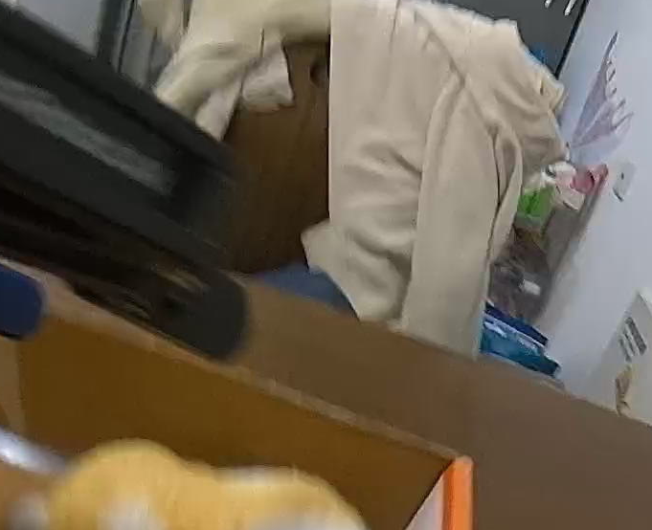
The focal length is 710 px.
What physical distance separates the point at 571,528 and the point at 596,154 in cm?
170.6

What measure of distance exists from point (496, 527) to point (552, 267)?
1.667m

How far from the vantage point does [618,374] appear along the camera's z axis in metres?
1.219

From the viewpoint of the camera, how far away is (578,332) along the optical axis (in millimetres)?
1538

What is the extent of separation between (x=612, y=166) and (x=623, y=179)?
0.117m

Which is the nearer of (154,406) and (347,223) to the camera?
(154,406)

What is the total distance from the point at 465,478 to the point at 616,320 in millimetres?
1249

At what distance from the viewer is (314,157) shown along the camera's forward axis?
0.935 metres

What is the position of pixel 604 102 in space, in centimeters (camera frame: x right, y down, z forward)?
(79.9, -50.4, 194.0)

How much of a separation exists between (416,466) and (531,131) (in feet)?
2.333

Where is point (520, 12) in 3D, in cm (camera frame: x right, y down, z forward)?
(74.5, -101.9, 261.2)

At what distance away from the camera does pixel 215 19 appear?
0.913 metres

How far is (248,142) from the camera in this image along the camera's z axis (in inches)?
36.86

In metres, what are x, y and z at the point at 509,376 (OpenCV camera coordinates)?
(0.121, 0.071, 0.454)

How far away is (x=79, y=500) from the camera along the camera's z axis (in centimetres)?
19.7

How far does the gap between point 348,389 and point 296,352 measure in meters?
0.039

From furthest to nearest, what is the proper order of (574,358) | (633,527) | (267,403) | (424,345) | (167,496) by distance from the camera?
1. (574,358)
2. (424,345)
3. (633,527)
4. (267,403)
5. (167,496)

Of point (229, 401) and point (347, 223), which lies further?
point (347, 223)

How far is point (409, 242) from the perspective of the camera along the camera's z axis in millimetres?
896

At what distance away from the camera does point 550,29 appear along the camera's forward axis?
2613 millimetres

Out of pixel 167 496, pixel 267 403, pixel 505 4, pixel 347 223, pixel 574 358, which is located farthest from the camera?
pixel 505 4

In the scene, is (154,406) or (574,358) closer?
(154,406)

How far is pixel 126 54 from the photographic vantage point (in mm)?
3672
